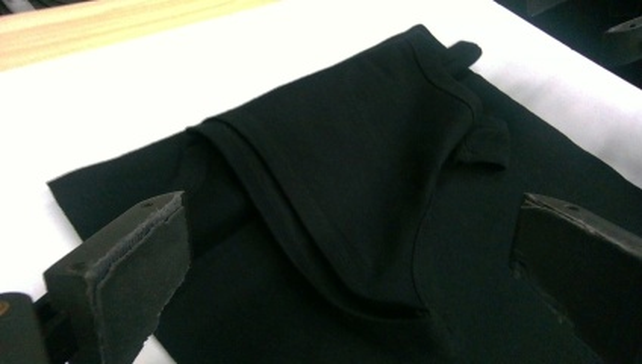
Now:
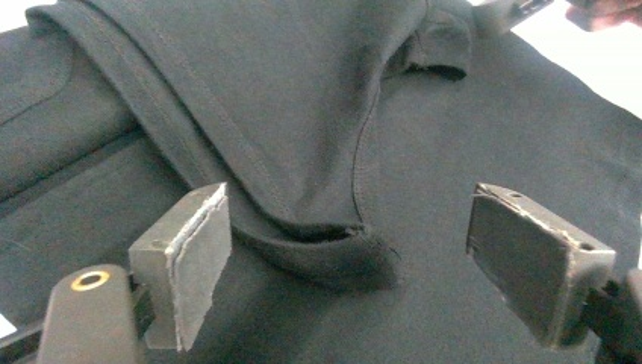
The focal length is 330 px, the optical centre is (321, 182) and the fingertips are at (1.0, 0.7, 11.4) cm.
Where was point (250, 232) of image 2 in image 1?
[337, 305]
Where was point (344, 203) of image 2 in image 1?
[405, 282]
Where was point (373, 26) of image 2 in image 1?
[429, 132]
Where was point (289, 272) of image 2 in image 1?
[364, 339]
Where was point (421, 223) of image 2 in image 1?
[468, 303]
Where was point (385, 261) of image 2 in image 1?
[442, 337]
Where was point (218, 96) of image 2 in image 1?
[311, 190]
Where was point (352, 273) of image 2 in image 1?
[416, 345]
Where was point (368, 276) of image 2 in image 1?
[430, 349]
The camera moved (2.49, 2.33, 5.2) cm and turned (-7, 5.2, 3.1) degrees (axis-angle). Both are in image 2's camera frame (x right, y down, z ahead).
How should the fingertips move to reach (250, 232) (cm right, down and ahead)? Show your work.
Same point in image 1: (337, 305)
Lens distortion: small
Without the rotation = (337, 305) rotated by (7, -5.2, -3.1) degrees = (312, 261)
Shift in x = 312 − 250 = 62 px
Pixels from centre = 312 − 321 = -9 px
Depth = (focal length × move right − pixels from centre × move ahead) ÷ shift = (330 × 2.49 − (-9) × 5.2) ÷ 62 = (821.7 − (-46.8)) ÷ 62 = 868.5 ÷ 62 = 14.0 cm
Right of the camera = (x − centre x) × depth ÷ focal length = (250 − 321) × 14.0 ÷ 330 = -3.0 cm
Down from the camera = (y − centre y) × depth ÷ focal length = (232 − 182) × 14.0 ÷ 330 = 2.1 cm
Offset = (right, down, depth) − fingertips = (-3.0, 2.1, 14.0) − (1.0, 0.7, 11.4) = (-4.0, 1.4, 2.6) cm
Would the fingertips close on that exact spot? no
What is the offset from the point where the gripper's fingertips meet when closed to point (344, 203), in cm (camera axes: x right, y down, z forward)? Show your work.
Same point in image 1: (405, 282)
Lens distortion: small
Without the rotation = (405, 282) rotated by (7, -5.2, -3.1) degrees = (376, 234)
Shift in x = 376 − 344 = 32 px
Pixels from centre = 376 − 321 = 55 px
Depth = (focal length × move right − pixels from centre × move ahead) ÷ shift = (330 × 2.49 − 55 × 5.2) ÷ 32 = (821.7 − 286) ÷ 32 = 535.7 ÷ 32 = 16.7 cm
Right of the camera = (x − centre x) × depth ÷ focal length = (344 − 321) × 16.7 ÷ 330 = 1.2 cm
Down from the camera = (y − centre y) × depth ÷ focal length = (203 − 182) × 16.7 ÷ 330 = 1.1 cm
Offset = (right, down, depth) − fingertips = (1.2, 1.1, 16.7) − (1.0, 0.7, 11.4) = (0.2, 0.4, 5.3) cm
Would the fingertips close on that exact spot? no
